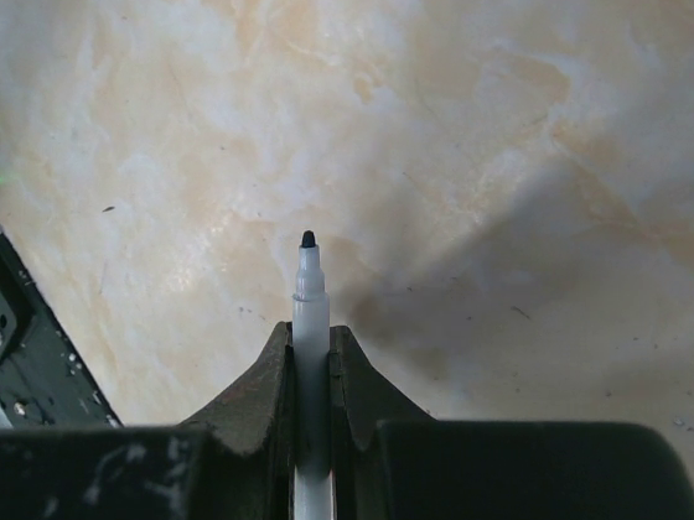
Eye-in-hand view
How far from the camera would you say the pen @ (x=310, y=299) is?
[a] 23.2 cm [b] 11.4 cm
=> [b]
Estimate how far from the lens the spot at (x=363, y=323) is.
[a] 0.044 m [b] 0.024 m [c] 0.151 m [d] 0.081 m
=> [c]
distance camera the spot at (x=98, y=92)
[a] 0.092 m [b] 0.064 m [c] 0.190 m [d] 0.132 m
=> [c]
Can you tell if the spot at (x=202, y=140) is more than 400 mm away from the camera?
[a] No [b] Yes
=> [a]
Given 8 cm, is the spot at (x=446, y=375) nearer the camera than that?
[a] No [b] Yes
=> [a]
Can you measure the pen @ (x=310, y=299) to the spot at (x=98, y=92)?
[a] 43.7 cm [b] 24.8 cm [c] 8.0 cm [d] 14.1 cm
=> [d]
